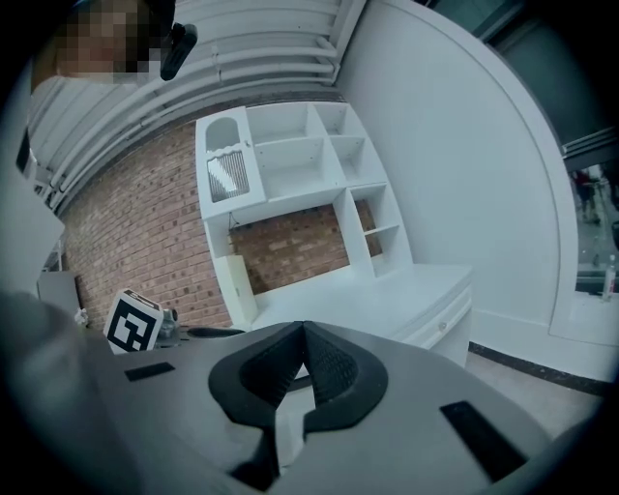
- So how far away from us is the surface at [421, 276] in this picture (cm)?
= 54.0
- which of the surface at [216, 264] and the surface at [360, 163] does the camera see from farther away
= surface at [360, 163]
- How far off is the surface at [374, 199] from whoever took this picture (cm)?
= 85.7
